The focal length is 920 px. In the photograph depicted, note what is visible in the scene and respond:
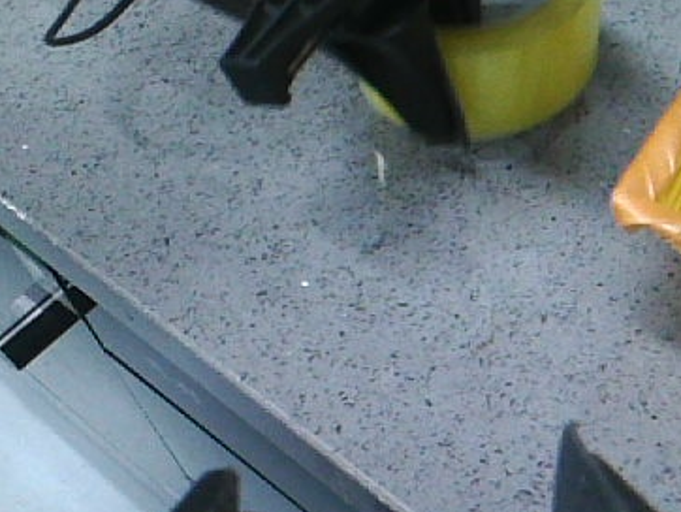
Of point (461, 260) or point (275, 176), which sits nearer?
point (461, 260)

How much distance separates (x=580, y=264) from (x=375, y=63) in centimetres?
11.5

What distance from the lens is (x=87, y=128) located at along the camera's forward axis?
0.453 metres

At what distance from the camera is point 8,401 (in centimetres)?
137.3

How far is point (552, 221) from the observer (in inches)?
15.20

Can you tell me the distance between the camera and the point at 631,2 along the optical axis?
1.516ft

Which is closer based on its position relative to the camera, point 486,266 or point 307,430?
point 307,430

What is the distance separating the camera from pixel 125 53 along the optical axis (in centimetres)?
48.3

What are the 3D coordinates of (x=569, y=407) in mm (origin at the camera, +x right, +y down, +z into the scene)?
(84, 55, 334)

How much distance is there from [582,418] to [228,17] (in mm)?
283

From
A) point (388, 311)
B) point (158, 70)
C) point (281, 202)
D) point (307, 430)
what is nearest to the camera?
point (307, 430)

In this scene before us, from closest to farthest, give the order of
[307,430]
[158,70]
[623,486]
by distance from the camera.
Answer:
1. [623,486]
2. [307,430]
3. [158,70]

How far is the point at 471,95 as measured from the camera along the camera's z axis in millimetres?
375

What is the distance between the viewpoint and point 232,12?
19.41 inches

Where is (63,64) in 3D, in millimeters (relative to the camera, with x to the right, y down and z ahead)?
(-141, -97, 483)

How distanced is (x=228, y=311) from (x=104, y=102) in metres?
0.146

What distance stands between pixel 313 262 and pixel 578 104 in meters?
0.146

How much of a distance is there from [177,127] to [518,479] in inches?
9.20

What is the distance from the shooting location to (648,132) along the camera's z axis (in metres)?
0.409

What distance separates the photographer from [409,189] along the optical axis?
1.335ft

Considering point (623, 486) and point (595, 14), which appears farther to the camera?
point (595, 14)

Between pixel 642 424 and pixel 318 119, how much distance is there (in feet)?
0.673

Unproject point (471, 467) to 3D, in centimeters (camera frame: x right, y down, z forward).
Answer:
(4.6, 7.5, 32.5)
